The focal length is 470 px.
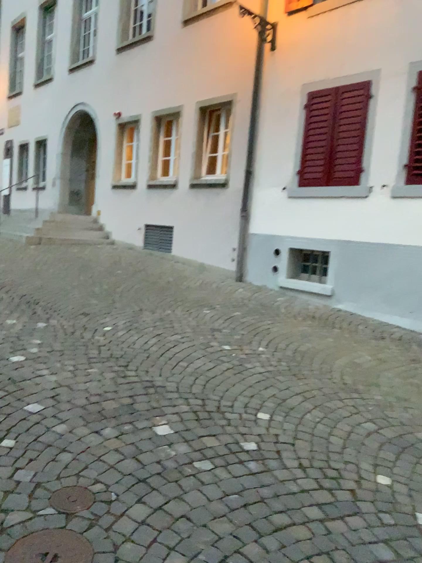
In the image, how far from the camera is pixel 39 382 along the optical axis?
3029 millimetres

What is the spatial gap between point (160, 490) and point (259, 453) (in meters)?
0.66

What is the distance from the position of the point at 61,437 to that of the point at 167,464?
0.58m

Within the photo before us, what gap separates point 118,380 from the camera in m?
3.27

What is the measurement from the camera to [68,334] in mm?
4105

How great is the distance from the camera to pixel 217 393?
329 centimetres

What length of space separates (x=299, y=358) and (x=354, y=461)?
1665 mm

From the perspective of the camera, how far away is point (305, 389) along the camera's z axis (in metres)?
3.54

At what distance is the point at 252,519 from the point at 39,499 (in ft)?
2.97

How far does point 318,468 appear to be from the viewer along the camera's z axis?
2.47m

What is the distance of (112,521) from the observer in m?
1.89

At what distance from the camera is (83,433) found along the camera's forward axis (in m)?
2.50

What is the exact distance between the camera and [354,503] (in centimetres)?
221

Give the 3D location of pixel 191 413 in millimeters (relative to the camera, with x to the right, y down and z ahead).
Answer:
(-119, 865, 2922)

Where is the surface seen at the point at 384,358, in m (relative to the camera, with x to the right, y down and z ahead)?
(1.66, 0.79, 4.43)

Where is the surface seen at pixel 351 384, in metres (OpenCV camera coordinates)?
(1.13, 0.87, 3.72)

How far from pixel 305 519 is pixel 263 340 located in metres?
2.63
